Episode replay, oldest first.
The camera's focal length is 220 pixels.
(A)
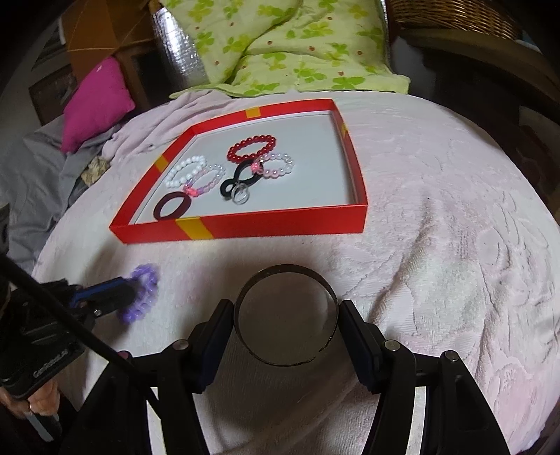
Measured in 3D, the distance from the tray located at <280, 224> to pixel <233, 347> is 9.2 centimeters.
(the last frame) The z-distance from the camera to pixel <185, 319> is 14.2 centimeters.
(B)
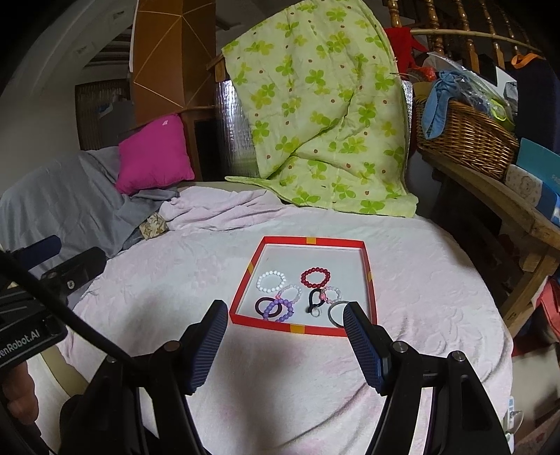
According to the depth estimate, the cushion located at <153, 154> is 75.4 centimeters from the camera.
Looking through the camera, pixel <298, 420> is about 23.2 centimeters away.
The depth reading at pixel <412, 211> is 70.2 centimeters.
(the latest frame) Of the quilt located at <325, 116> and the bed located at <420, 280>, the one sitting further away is the quilt.
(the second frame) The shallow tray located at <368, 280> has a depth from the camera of 43.7 centimeters.
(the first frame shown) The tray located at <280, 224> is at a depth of 15.8 centimeters.
